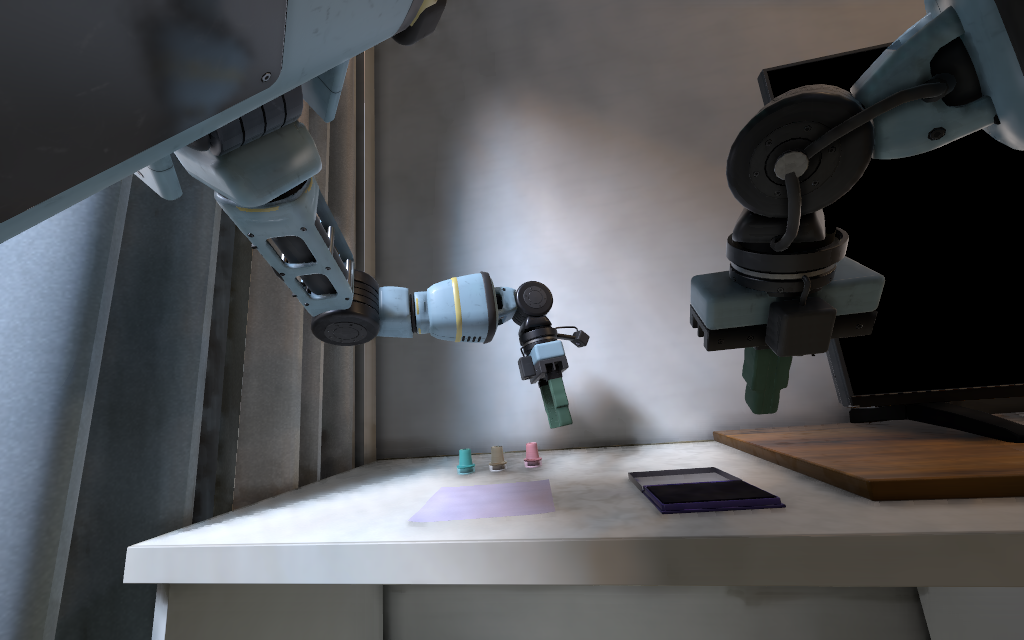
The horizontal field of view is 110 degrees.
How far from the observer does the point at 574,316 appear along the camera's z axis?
852 mm

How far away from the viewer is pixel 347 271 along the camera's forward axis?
50.9cm

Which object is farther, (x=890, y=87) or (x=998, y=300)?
(x=998, y=300)

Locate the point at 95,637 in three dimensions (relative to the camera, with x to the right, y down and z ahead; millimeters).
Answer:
(-498, 379, 433)

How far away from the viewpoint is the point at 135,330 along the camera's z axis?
0.507m

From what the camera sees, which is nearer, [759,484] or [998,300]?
[759,484]

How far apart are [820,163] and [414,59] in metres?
1.213

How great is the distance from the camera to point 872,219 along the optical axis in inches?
24.27

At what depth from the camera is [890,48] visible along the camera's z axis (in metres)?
0.206

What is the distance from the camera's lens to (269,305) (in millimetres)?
664

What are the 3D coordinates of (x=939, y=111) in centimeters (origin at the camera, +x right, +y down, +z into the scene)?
(20.5, -10.0, 17.4)

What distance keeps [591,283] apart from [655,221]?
21.1 cm

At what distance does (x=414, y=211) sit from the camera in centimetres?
98.6

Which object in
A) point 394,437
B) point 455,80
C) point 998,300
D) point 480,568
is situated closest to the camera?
point 480,568

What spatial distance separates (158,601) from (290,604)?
205 millimetres

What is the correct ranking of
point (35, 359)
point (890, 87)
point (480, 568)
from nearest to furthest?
point (890, 87) → point (480, 568) → point (35, 359)

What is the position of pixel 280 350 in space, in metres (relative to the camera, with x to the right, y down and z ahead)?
(-0.418, 0.055, 0.654)

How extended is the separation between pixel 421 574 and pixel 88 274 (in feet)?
1.642

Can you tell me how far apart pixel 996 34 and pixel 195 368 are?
30.24 inches

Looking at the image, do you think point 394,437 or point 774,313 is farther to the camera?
point 394,437

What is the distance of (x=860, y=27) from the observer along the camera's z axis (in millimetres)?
855

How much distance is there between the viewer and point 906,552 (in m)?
0.271

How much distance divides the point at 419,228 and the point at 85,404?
70.2cm
